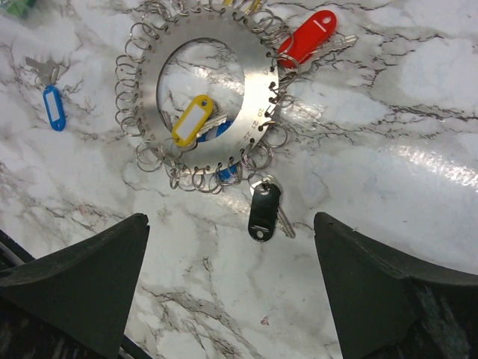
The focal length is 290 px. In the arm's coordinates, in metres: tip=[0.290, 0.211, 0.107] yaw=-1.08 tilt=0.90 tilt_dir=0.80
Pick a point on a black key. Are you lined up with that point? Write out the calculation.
Black key: pixel (263, 212)
Where the gripper would land if it went straight down: (273, 203)
Offset right in the picture ~ -0.008 m
Offset up in the picture ~ -0.007 m
Picture right, in the arm's axes = (cos(yaw), sin(yaw)) = (cos(-1.08), sin(-1.08)) = (0.471, -0.882)
Picture up, in the arm's axes = (-sin(yaw), cos(yaw)) = (0.882, 0.471)
Move = offset right * picture right + offset up * picture up = -0.008 * (0.471, -0.882) + (-0.007) * (0.882, 0.471) = (-0.010, 0.004) m
Target = tip + move = (0.290, 0.211) + (-0.010, 0.004) = (0.280, 0.215) m
Length of the move = sqrt((-0.010)**2 + 0.004**2) = 0.011 m
Lined up (within 0.02 m)? 0.011 < 0.02, so yes
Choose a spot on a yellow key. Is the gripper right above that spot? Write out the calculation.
Yellow key: pixel (193, 120)
Where the gripper would land if it went straight down: (273, 203)
Offset right in the picture ~ -0.066 m
Offset up in the picture ~ 0.068 m
Picture right, in the arm's axes = (cos(yaw), sin(yaw)) = (cos(-1.08), sin(-1.08)) = (0.471, -0.882)
Picture up, in the arm's axes = (-sin(yaw), cos(yaw)) = (0.882, 0.471)
Move = offset right * picture right + offset up * picture up = -0.066 * (0.471, -0.882) + 0.068 * (0.882, 0.471) = (0.029, 0.090) m
Target = tip + move = (0.290, 0.211) + (0.029, 0.090) = (0.319, 0.301) m
Length of the move = sqrt(0.029**2 + 0.090**2) = 0.095 m
Lined up (within 0.02 m)? 0.095 >= 0.02, so no
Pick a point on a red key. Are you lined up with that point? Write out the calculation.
Red key: pixel (306, 38)
Where the gripper would land if it went straight down: (273, 203)
Offset right in the picture ~ 0.027 m
Offset up in the picture ~ 0.121 m
Picture right, in the arm's axes = (cos(yaw), sin(yaw)) = (cos(-1.08), sin(-1.08)) = (0.471, -0.882)
Picture up, in the arm's axes = (-sin(yaw), cos(yaw)) = (0.882, 0.471)
Move = offset right * picture right + offset up * picture up = 0.027 * (0.471, -0.882) + 0.121 * (0.882, 0.471) = (0.119, 0.033) m
Target = tip + move = (0.290, 0.211) + (0.119, 0.033) = (0.409, 0.244) m
Length of the move = sqrt(0.119**2 + 0.033**2) = 0.123 m
Lined up (within 0.02 m)? 0.123 >= 0.02, so no
